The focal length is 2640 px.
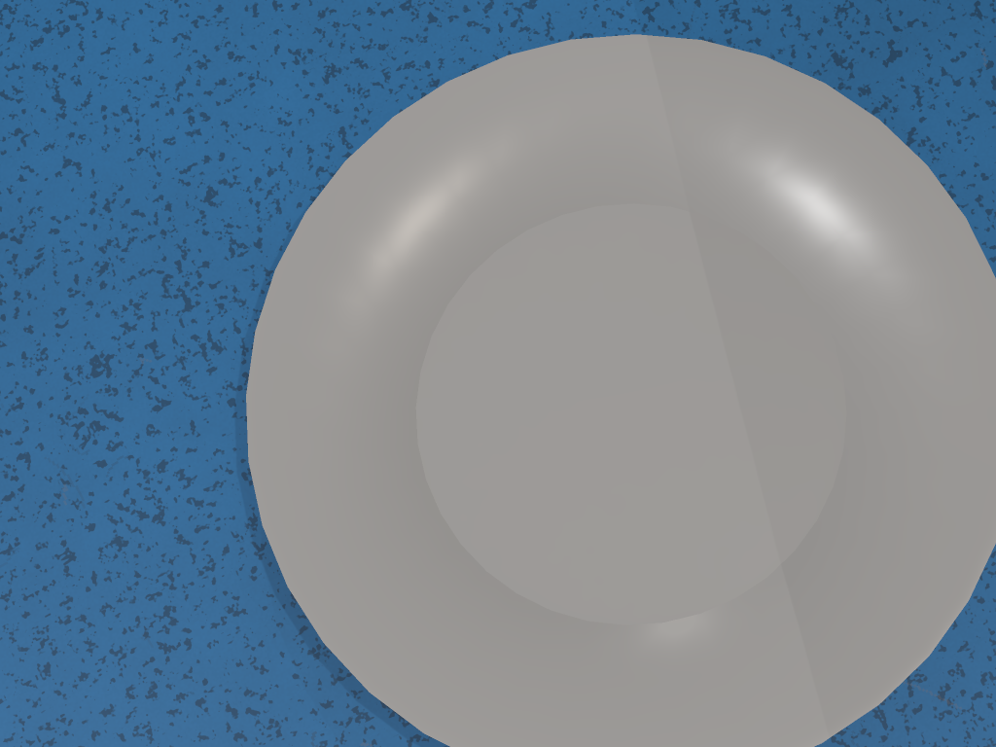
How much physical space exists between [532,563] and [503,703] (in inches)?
1.35

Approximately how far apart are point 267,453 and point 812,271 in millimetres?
132

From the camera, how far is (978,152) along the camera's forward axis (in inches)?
24.38

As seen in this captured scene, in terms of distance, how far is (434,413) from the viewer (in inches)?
24.08

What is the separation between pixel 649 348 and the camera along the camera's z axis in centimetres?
61.1

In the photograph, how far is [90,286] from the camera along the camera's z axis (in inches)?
24.76

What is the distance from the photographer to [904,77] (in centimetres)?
62.5

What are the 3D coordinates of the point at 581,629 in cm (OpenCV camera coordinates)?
(1.9, 5.8, 59.7)

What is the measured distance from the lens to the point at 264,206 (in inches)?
24.80

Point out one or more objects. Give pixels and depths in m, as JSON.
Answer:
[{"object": "plate", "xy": [629, 405], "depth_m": 0.608}]

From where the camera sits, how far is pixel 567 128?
24.28 inches

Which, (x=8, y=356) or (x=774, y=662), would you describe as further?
(x=8, y=356)

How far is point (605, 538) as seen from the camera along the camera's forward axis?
0.602 m

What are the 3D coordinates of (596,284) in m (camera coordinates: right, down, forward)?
(0.023, -0.021, 0.615)

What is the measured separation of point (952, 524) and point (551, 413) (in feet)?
0.311

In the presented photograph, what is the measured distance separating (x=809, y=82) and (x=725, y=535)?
0.351 ft
